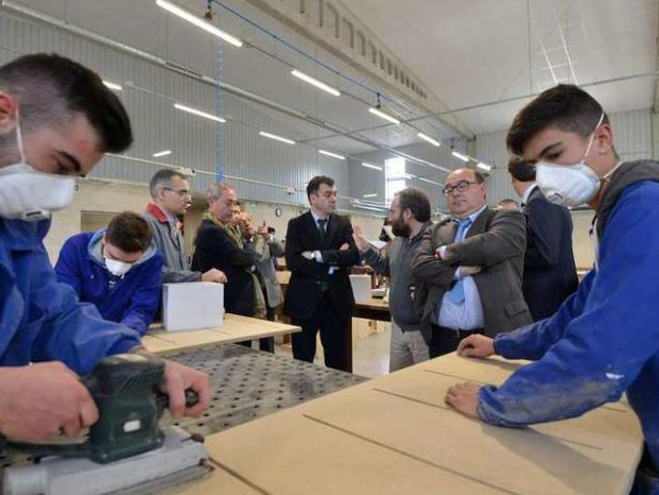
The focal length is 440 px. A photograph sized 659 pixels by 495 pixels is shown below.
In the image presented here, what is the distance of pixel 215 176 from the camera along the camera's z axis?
942cm

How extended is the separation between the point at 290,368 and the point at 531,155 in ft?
2.97

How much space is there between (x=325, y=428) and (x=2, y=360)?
59 centimetres

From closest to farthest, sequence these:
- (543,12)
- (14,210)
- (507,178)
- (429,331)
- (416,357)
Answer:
(14,210) → (429,331) → (416,357) → (543,12) → (507,178)

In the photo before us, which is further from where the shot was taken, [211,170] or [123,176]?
[211,170]

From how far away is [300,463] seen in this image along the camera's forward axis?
726 millimetres

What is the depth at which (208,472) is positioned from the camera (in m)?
0.69

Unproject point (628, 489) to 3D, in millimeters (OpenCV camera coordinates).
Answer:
(483, 392, 751)

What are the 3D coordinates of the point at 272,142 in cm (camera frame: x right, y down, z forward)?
(-159, -285, 1188)

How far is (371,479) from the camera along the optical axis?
687mm

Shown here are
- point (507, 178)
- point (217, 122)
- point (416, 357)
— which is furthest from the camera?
point (507, 178)

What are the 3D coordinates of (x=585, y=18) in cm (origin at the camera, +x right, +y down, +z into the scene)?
(372, -335, 671)

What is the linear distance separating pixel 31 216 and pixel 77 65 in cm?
28

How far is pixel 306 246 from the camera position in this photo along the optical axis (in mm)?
2855

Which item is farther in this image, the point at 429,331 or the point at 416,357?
the point at 416,357

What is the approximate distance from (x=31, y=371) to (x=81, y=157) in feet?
1.28

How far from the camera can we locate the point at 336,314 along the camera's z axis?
2.86 m

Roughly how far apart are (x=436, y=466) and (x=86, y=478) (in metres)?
0.54

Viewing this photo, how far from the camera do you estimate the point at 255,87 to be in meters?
9.23

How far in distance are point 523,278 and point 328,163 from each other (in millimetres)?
12491

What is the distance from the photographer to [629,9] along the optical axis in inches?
257

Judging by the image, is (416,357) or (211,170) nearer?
(416,357)

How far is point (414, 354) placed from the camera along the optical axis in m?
2.43
